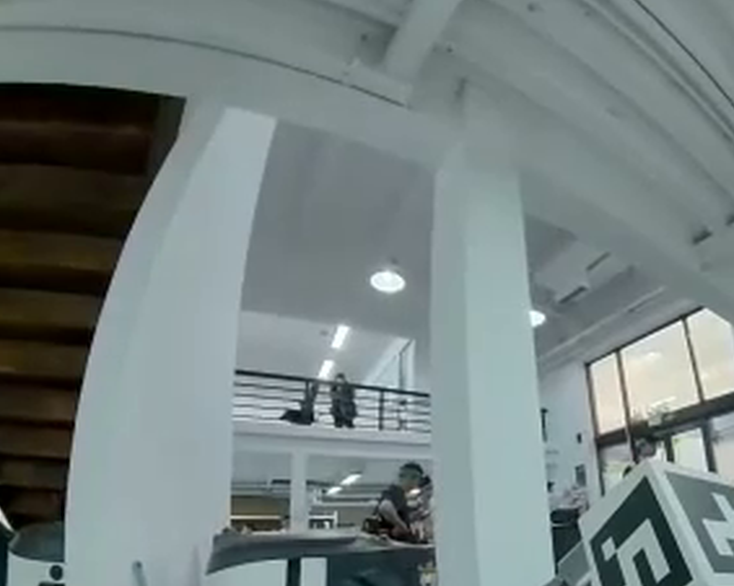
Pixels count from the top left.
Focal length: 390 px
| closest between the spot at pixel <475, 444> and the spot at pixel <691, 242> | the spot at pixel <475, 444> |
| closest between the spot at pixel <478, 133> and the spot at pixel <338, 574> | the spot at pixel <338, 574> |
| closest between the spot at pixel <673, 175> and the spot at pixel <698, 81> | the spot at pixel <698, 81> |
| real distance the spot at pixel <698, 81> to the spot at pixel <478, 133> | 3.0 feet |
